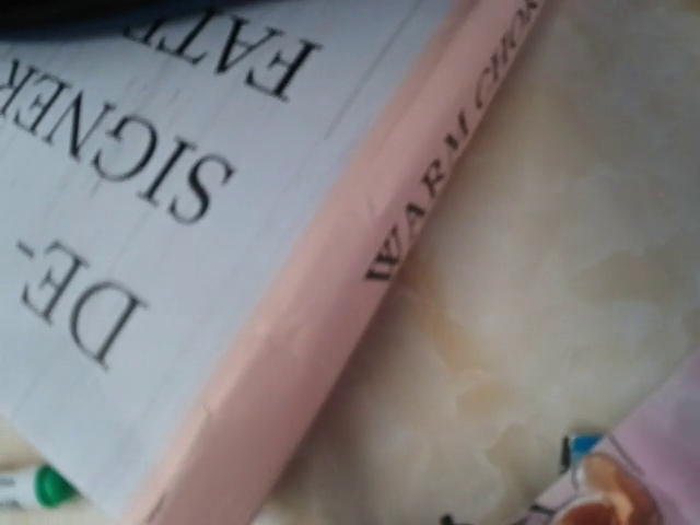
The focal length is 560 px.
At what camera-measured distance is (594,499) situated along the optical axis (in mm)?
96

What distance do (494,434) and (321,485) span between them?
4.0cm

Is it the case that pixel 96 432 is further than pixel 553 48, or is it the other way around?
pixel 553 48

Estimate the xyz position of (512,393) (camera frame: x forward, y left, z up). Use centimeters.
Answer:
(12.0, -3.7, -2.9)

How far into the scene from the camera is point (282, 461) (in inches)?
4.02

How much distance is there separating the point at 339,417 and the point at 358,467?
1.2 centimetres

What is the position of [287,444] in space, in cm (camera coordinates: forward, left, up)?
(10.2, 1.1, -3.4)

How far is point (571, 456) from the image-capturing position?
107mm

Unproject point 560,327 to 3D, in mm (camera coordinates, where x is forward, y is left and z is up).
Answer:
(123, -50, -15)

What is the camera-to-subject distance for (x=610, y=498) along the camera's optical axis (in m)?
0.095

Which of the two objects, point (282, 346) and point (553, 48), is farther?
point (553, 48)

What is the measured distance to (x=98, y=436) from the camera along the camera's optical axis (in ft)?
0.308

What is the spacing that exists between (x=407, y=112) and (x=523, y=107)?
0.056 m

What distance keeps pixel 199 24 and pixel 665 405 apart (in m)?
0.132

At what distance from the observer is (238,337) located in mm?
96

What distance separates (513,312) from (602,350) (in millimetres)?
22

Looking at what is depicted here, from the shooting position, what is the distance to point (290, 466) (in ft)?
0.405

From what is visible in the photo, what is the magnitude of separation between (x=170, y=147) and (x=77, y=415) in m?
0.056

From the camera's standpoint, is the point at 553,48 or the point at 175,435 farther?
the point at 553,48

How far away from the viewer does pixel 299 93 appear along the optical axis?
0.363 ft

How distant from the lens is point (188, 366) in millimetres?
96
